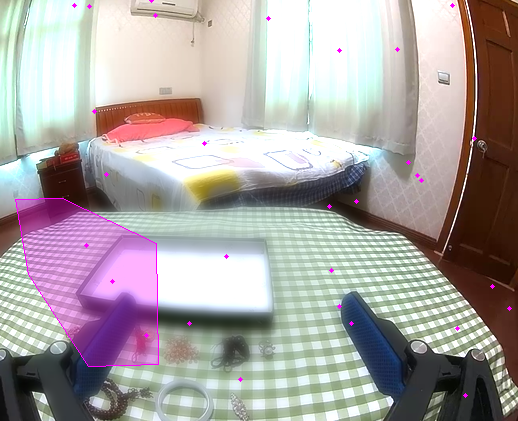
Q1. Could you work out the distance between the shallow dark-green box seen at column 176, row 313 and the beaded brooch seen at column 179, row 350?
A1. 58 mm.

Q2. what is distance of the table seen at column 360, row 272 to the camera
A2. 481 mm.

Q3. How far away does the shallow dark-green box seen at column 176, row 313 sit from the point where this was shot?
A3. 324 mm.

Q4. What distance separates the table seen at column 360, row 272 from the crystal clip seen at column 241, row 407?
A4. 364 mm.

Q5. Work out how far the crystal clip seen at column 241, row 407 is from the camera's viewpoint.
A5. 219 mm.

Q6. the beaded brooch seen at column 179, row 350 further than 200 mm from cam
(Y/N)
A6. Y.

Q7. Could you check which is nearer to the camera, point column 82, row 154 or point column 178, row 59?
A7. Point column 82, row 154.

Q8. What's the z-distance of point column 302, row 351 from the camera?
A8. 304 mm.

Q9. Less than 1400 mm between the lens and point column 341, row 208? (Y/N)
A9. N.

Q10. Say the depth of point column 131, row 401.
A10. 201 mm.

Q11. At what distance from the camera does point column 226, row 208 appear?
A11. 916 mm.

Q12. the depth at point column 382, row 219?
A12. 1772 mm.

